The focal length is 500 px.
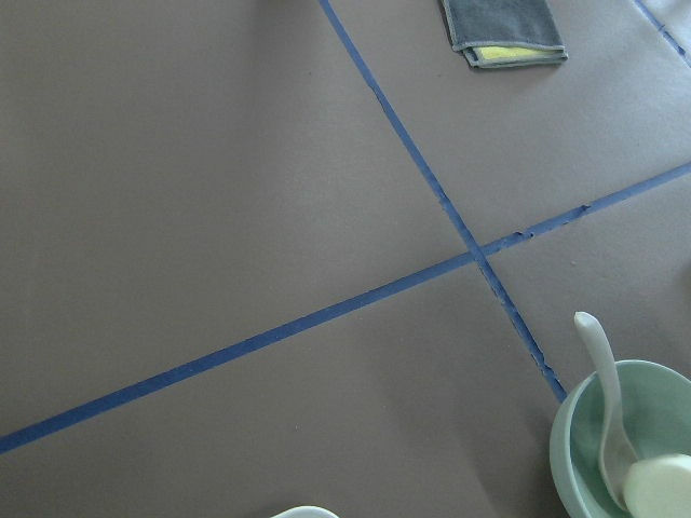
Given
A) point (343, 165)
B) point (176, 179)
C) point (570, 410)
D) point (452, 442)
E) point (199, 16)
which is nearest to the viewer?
point (570, 410)

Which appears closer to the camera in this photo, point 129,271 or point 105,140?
point 129,271

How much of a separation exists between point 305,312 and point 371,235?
8.8 cm

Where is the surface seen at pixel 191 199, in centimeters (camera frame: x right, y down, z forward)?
(-12.4, -5.0, 40.2)

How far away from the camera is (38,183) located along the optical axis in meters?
0.38

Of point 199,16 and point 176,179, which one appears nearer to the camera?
point 176,179

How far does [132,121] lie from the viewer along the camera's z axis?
0.42 metres

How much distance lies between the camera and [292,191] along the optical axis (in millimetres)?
422

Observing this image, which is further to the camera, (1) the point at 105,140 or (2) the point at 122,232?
(1) the point at 105,140

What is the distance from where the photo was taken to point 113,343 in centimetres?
34.7

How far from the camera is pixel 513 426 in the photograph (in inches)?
14.70

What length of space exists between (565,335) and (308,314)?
212 mm

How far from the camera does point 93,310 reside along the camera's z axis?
35.3 centimetres

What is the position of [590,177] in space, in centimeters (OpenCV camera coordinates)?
(23.8, -8.2, 48.9)

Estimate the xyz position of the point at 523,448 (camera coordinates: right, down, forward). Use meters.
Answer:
(0.130, 0.137, 0.368)

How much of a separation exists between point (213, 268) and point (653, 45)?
1.880ft

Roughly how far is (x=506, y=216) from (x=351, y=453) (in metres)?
0.25

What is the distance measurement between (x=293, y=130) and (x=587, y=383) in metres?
0.31

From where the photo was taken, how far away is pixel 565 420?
0.33 metres

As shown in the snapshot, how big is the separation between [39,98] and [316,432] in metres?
0.35

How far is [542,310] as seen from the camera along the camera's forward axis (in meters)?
0.42

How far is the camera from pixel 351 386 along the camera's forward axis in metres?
0.36

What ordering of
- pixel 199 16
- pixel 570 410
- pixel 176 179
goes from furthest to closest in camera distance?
pixel 199 16, pixel 176 179, pixel 570 410
